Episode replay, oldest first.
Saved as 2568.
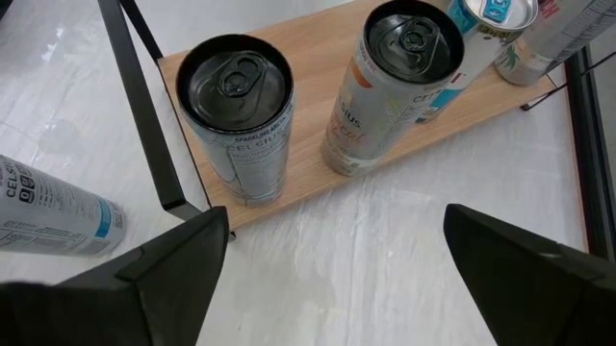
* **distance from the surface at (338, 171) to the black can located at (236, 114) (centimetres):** 16.5
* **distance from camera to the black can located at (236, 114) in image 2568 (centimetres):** 14.3
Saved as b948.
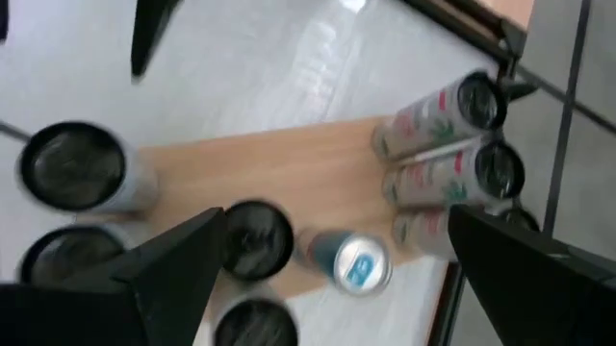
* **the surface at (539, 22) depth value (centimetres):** 175.1
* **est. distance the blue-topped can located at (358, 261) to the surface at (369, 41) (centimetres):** 37.9
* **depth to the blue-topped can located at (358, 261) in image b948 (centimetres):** 24.7
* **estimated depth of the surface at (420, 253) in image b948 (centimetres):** 41.6
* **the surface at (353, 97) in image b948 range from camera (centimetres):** 47.3
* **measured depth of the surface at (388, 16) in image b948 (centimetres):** 51.5
